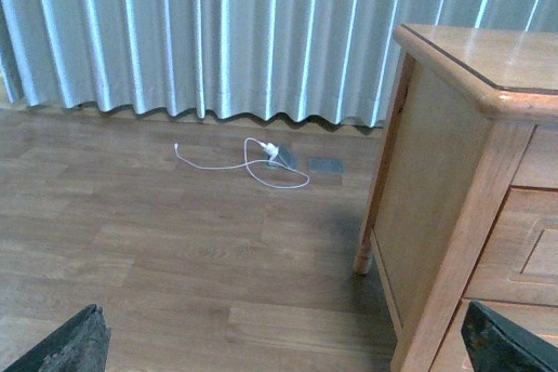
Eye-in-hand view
Do you need to move left to be aligned with the drawer near 554,157? (Y/N) N.
I need the approach-axis distance from the fingertips to the drawer near 554,157. I need it in mm. Use a full sentence. Moving straight along its axis, the tool tip reaches the level of the drawer near 554,157 after 312 mm.
